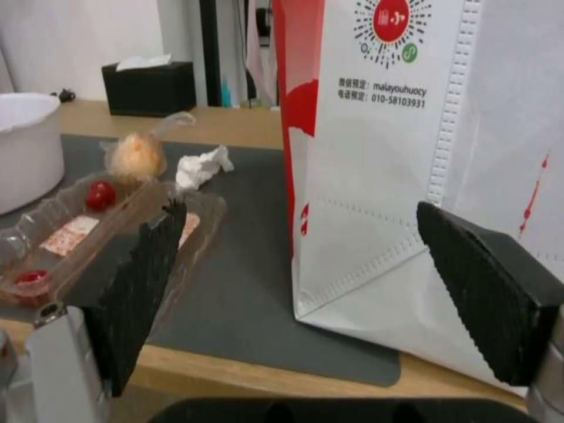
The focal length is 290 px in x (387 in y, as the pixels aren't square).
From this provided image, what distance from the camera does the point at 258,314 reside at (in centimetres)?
28.1

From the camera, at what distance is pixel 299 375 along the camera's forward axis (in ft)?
0.77

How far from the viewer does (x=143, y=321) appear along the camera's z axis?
9.1 cm

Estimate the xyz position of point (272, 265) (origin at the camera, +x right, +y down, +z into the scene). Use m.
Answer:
(-0.011, 0.048, 0.333)

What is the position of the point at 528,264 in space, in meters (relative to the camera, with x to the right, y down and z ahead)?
(0.072, 0.012, 0.083)

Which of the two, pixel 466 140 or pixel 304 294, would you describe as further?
pixel 304 294

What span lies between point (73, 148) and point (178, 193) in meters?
0.34

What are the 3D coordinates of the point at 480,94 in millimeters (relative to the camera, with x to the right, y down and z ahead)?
(119, -52, 171)

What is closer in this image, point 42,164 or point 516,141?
point 516,141

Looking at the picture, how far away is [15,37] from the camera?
906 mm

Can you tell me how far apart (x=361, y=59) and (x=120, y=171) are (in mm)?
411

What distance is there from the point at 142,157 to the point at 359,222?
386mm

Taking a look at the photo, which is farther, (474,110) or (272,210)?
(272,210)

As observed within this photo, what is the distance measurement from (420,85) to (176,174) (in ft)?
1.30

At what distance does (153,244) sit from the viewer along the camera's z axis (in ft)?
0.32

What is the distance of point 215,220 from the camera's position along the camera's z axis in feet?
1.31

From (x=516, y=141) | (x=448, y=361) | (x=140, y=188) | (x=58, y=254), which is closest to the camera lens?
(x=516, y=141)

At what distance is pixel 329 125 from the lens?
21.5cm

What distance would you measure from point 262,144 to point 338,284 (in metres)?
0.42

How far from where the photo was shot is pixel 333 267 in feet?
0.79

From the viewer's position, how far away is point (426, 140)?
0.19 meters

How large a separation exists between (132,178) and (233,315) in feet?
0.96

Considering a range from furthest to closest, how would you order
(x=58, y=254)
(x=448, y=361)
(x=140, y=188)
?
(x=140, y=188)
(x=58, y=254)
(x=448, y=361)
